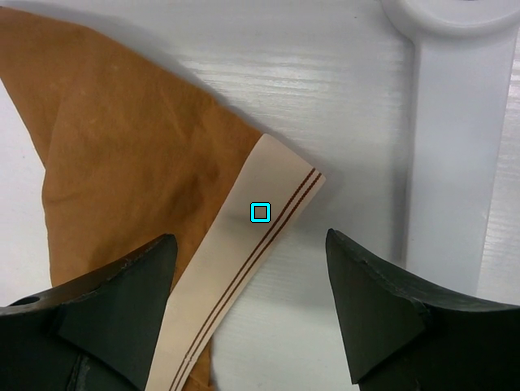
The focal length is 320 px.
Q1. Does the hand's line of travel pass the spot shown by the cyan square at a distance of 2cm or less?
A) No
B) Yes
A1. B

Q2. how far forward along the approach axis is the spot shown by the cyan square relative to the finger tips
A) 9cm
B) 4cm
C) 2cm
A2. C

